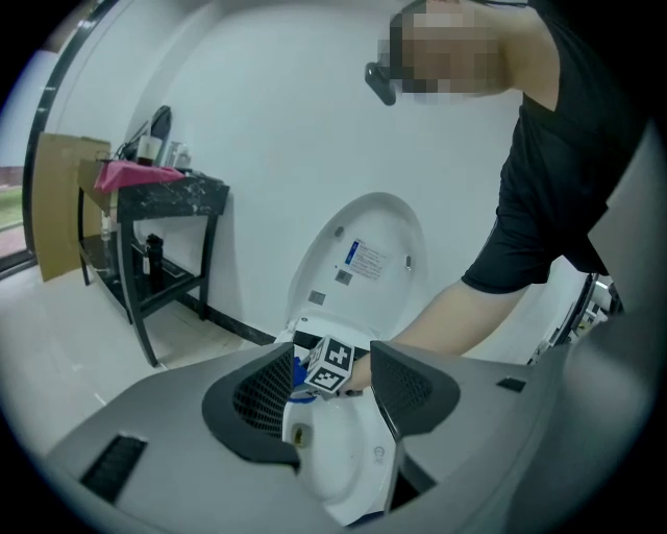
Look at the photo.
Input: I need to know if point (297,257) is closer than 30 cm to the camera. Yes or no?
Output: no
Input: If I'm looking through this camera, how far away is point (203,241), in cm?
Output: around 73.6 cm
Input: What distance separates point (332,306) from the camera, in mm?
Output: around 527 mm
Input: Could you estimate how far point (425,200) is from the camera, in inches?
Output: around 21.7 in
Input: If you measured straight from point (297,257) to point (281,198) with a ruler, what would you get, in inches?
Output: around 11.1 in
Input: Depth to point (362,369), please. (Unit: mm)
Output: around 272 mm
